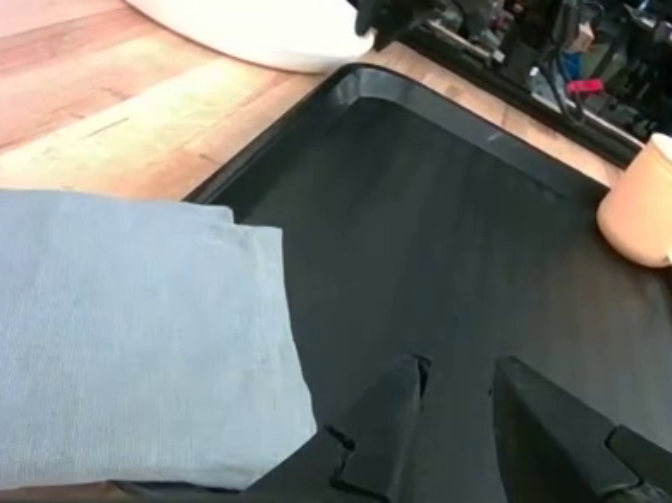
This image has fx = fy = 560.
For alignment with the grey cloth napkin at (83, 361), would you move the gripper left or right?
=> left
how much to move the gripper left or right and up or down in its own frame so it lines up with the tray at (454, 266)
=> right by 0.6 inches; down by 2.0 inches
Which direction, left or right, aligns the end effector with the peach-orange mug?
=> right
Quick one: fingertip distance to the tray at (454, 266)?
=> 9.7 inches
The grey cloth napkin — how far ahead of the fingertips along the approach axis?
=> 2.6 inches
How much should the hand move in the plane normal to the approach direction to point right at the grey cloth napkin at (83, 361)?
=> left by 4.7 inches; down by 1.1 inches
